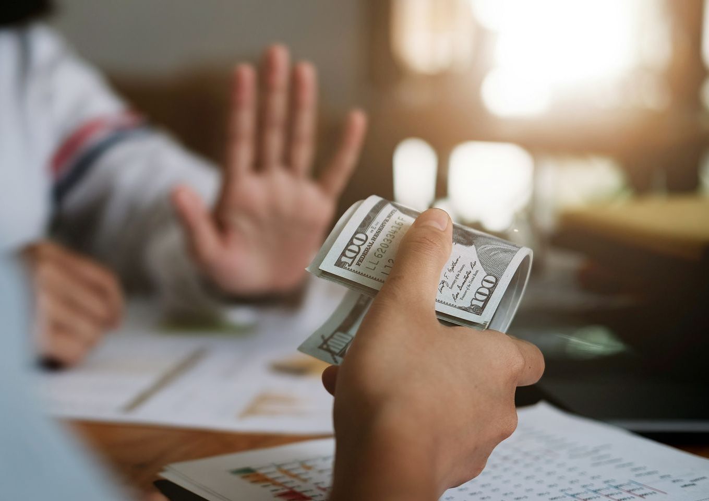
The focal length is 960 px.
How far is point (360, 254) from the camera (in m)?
0.414
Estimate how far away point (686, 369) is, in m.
0.539
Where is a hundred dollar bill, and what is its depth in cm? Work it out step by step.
Pixel: (461, 282)
Endpoints: (310, 265), (527, 278)
Span in pixels = √((527 - 310)² + (278 - 265)²) = 217 px
Actual span ≈ 9.5 cm
Depth = focal length × actual span / span in pixels = 960 × 9.5 / 217 = 42.0 cm
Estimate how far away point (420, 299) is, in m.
0.390
